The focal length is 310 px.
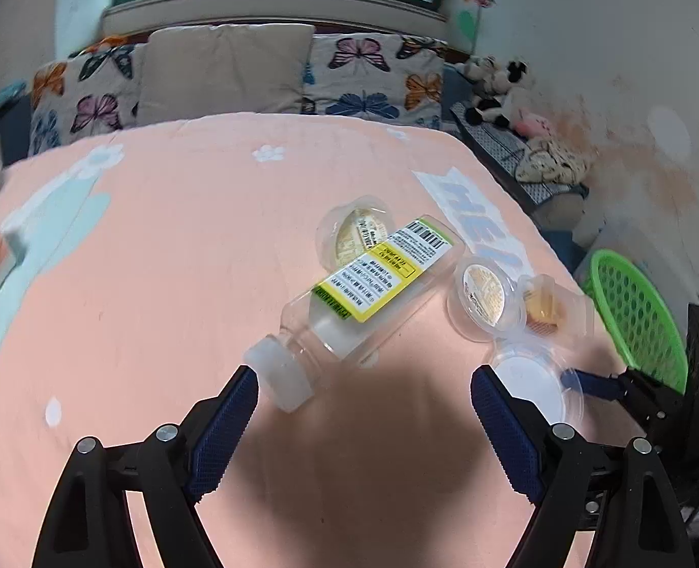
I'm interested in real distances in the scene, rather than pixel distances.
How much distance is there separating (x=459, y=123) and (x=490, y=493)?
1.402 metres

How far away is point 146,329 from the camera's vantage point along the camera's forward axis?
185mm

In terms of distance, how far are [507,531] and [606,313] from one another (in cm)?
26.1

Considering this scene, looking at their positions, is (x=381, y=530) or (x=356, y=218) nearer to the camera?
(x=381, y=530)

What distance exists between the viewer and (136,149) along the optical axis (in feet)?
1.083

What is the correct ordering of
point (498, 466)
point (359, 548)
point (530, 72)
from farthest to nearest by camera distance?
point (530, 72) > point (498, 466) > point (359, 548)

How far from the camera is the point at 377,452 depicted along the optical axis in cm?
16.4

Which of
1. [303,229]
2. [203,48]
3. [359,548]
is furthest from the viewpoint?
[203,48]

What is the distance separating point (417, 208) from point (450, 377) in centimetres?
19.5

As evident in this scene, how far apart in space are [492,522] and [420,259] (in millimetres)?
179

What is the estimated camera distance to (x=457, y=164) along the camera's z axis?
431mm

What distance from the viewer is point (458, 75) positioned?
1102mm

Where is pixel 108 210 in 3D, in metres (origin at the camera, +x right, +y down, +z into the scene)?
(-0.254, -0.078, 0.251)

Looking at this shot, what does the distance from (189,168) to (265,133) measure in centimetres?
12.7

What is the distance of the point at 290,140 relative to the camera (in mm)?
385

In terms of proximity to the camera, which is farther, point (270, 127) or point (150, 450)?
point (270, 127)

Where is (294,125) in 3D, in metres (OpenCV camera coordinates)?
(-0.083, -0.235, 0.417)

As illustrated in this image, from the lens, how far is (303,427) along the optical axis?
0.549 ft

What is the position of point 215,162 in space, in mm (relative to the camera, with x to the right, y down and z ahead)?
(-159, -143, 327)

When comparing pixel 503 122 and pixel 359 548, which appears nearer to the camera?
pixel 359 548

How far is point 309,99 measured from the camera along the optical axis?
3.081ft

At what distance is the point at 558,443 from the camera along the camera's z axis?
0.202 feet

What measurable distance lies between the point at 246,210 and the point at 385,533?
0.280 meters
